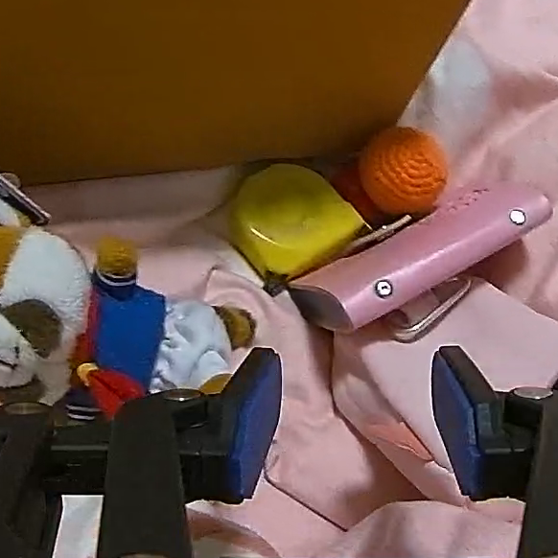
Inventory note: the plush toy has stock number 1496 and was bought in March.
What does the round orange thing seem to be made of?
Crocheted yarn

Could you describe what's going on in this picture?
A gripper with two dark, blue-padded fingers is reaching over rumpled pink fabric. Lying on the fabric are a plush animal in a blue outfit, a yellow tape measure, an orange ball and a shiny pink object with metal rivets. A large brownish-orange panel stands behind them.

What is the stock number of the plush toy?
1496

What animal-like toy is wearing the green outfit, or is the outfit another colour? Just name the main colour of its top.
Blue

will need to grip the orange crochet ball at (403, 168), how wide is it
(in cm)
4.3 cm

